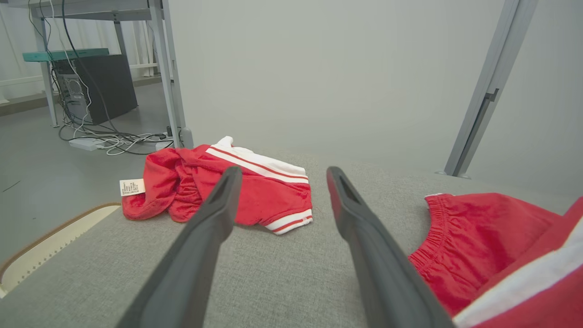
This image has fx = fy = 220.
(1) Camera-wise, point x=419, y=14 or point x=367, y=135, which is closer?
A) point x=419, y=14
B) point x=367, y=135
Solution: A
(2) Find the depth of point x=534, y=214.
A) 8.9 in
B) 2.0 in
C) 4.2 in
Solution: A
(3) Not the pixel distance, the real one: how far is point x=117, y=98 from point x=534, y=214?
A) 86.3 in
B) 45.3 in
C) 164.5 in
D) 23.8 in
Solution: A
